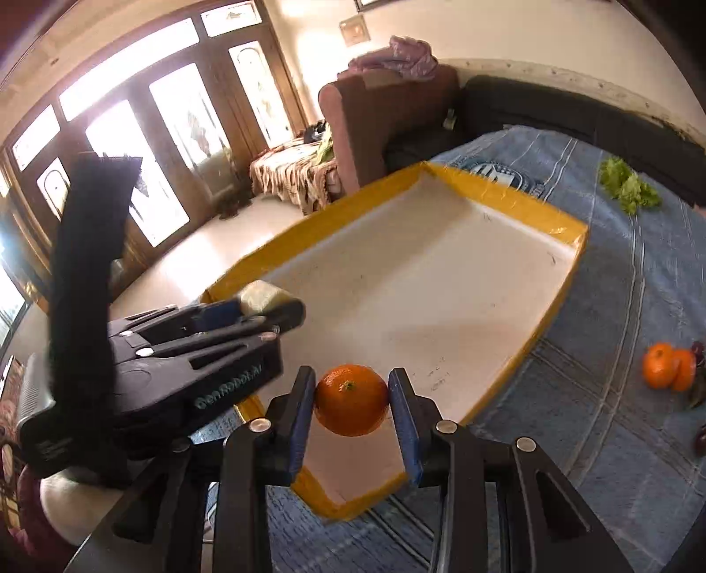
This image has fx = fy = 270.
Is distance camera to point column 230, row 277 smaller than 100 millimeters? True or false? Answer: False
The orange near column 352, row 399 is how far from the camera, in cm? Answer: Around 10.4 centimeters
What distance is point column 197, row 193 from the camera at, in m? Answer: Around 2.424 meters
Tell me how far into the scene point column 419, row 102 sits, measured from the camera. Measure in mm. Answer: Around 1154 millimeters
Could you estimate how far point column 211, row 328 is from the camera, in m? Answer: Around 0.164 meters
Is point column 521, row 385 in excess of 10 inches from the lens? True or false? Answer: False
